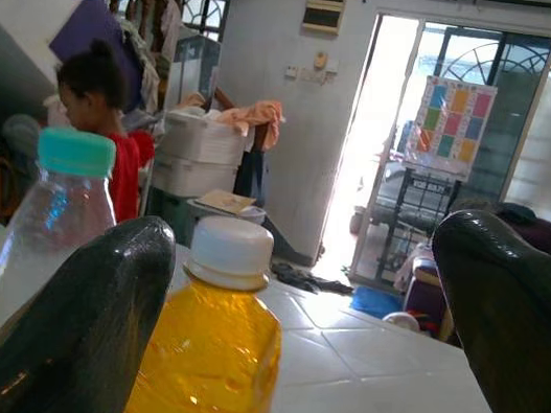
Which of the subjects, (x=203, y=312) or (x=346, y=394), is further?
(x=346, y=394)

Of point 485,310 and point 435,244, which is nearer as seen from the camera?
point 485,310

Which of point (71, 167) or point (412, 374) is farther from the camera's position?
point (412, 374)

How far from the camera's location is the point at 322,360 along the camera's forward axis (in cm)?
47.6

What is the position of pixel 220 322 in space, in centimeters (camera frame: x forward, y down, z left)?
(13.7, 3.8, 1.8)

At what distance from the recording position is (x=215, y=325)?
13.7cm

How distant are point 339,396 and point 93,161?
347 mm

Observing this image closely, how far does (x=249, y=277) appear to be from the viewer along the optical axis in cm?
13.9

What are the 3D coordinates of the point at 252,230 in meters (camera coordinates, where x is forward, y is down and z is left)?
(0.144, 0.008, 0.008)

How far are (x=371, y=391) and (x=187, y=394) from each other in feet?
1.16

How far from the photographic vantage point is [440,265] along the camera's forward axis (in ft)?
0.32

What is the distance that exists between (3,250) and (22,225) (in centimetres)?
1.6

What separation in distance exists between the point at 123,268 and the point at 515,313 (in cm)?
6.6

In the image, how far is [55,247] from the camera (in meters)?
0.17

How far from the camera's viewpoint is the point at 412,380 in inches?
18.85

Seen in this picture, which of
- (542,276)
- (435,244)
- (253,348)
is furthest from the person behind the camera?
(253,348)

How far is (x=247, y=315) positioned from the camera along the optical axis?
0.460 ft

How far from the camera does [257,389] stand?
0.14m

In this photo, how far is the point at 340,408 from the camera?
396mm

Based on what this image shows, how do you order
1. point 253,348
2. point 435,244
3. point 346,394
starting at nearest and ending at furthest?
1. point 435,244
2. point 253,348
3. point 346,394

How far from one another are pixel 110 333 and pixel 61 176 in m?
0.12

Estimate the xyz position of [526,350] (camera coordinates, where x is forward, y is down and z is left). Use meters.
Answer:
(0.068, 0.023, -0.041)
